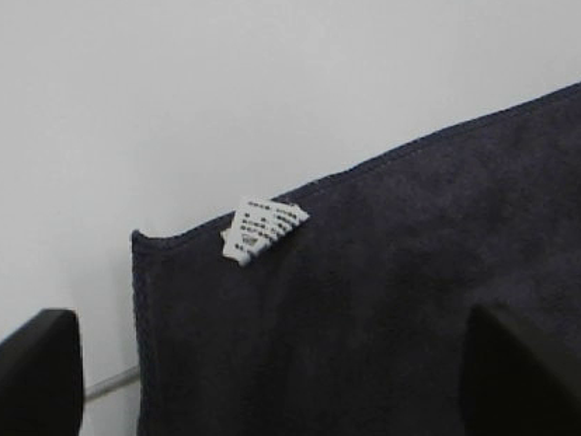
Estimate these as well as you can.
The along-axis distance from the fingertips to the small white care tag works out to 100mm.
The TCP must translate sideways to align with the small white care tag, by 1mm to the left.
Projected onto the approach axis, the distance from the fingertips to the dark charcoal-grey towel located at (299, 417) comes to 49mm.
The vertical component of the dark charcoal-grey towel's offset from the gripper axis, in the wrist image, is 54mm down.
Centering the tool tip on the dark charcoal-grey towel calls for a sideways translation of 8mm to the right.
